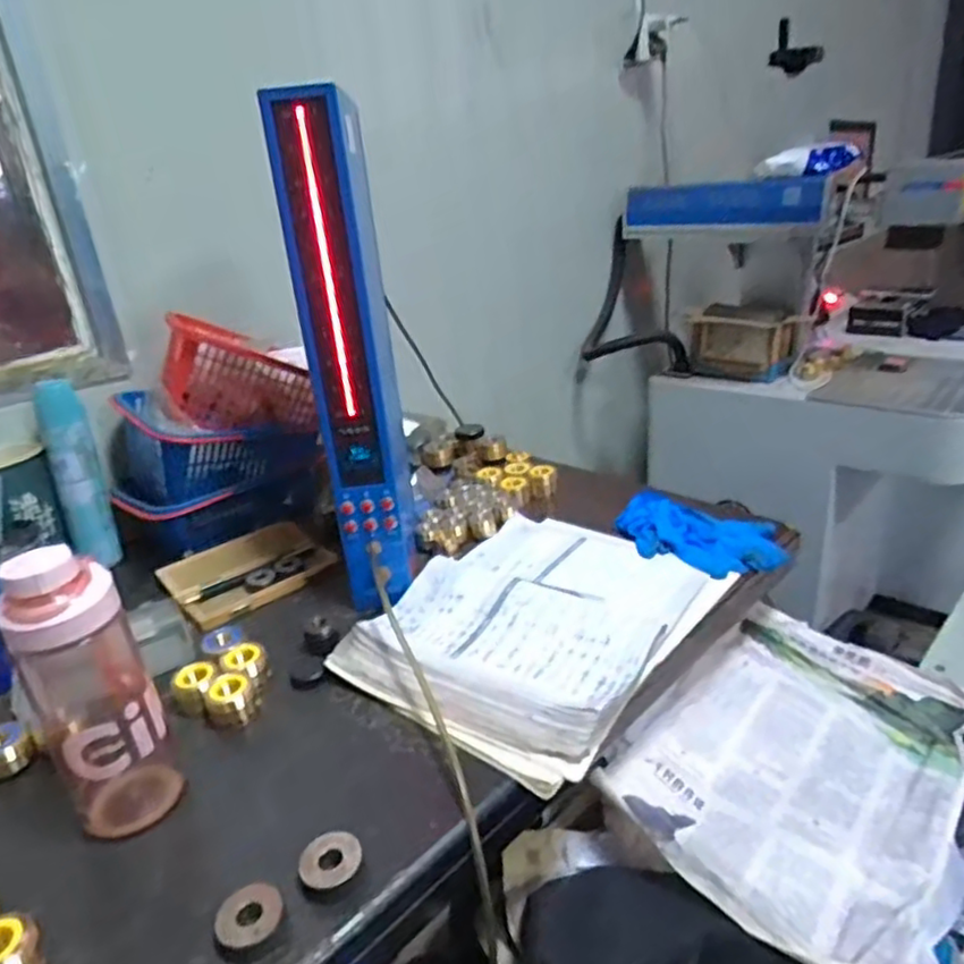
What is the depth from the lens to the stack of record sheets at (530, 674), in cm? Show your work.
Opposite edges: (325, 663), (736, 575)
Real span across the view ≈ 41.4 cm
Apparent span = √((736 - 325)² + (663 - 575)²) = 420 px
Focal length ≈ 710 px
Distance from the camera = focal length · real span / apparent span = 710 · 41.4 / 420 = 70.0 cm
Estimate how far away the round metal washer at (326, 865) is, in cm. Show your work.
Opposite edges: (298, 861), (362, 861)
Real span across the view ≈ 4.2 cm
Apparent span = 362 - 298 = 64 px
Distance from the camera = focal length · real span / apparent span = 710 · 4.2 / 64 = 46.6 cm
